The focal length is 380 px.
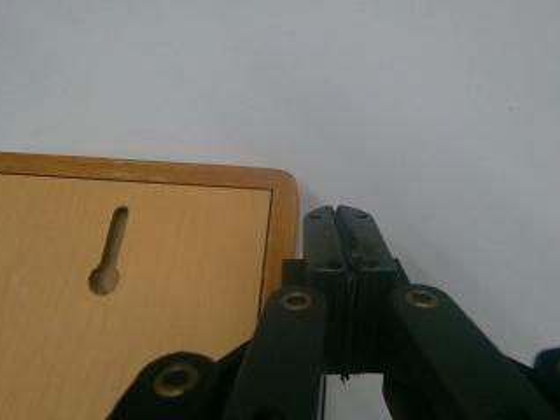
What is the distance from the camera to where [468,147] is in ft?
0.532

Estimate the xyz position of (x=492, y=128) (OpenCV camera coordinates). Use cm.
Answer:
(9.6, -3.7, 16.6)

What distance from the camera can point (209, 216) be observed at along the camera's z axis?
0.432ft

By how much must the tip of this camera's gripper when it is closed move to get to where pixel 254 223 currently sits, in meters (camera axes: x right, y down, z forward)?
(-0.024, -0.002, 0.018)

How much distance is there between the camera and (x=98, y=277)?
12.5 centimetres

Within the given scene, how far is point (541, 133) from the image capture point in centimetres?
16.4

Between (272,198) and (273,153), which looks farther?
(273,153)

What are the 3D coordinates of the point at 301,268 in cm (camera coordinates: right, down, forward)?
(0.5, 1.3, 8.3)

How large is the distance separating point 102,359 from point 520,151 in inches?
7.04

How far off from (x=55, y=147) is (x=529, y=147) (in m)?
0.208

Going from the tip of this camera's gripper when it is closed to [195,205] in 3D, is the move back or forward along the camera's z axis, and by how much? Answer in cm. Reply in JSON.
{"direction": "forward", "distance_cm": 2.2}

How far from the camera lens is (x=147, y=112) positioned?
0.175 meters

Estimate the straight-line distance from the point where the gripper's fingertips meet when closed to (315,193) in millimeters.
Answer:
47

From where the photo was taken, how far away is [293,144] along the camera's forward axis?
16.6cm

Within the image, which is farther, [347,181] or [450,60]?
[450,60]

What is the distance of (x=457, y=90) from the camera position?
174 mm

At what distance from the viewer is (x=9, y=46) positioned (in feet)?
0.635

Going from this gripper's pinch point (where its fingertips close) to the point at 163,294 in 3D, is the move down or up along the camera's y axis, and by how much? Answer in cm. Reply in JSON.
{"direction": "down", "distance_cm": 2.0}

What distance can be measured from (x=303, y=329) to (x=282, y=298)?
0.010 meters

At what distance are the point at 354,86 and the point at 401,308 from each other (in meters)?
0.136

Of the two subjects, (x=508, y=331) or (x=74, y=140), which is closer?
(x=508, y=331)

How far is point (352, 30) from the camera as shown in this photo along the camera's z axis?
0.624ft

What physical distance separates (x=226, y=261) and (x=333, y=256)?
0.181 feet

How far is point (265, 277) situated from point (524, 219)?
0.357ft

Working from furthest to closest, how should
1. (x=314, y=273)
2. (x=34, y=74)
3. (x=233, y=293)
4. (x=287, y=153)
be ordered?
(x=34, y=74), (x=287, y=153), (x=233, y=293), (x=314, y=273)

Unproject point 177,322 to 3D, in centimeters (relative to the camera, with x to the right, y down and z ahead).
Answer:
(-3.1, 3.4, 11.8)

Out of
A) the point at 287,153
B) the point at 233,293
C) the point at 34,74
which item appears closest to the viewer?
the point at 233,293
